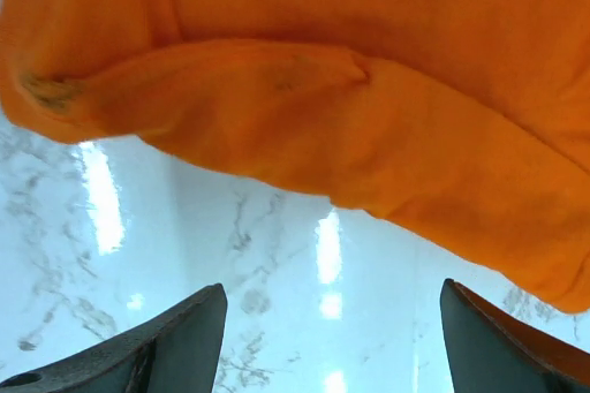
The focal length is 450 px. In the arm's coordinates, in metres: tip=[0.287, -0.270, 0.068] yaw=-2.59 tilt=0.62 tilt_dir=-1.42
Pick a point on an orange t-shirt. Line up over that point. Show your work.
Orange t-shirt: pixel (448, 98)
Going straight down, the gripper lands at: (298, 243)
Error right in the image ≈ 0.060 m
Error up in the image ≈ 0.061 m
Image right, in the arm's axes = (cos(yaw), sin(yaw)) = (cos(-2.59), sin(-2.59)) = (-0.852, -0.524)
Image up, in the arm's axes = (-sin(yaw), cos(yaw)) = (0.524, -0.852)
Move = error right * image right + error up * image up = 0.060 * (-0.852, -0.524) + 0.061 * (0.524, -0.852) = (-0.019, -0.083) m
New position = tip + move = (0.287, -0.270) + (-0.019, -0.083) = (0.268, -0.353) m
Distance to move = sqrt((-0.019)^2 + (-0.083)^2) = 0.085 m
Lined up to begin with (within 0.02 m)? 0.085 >= 0.02, so no
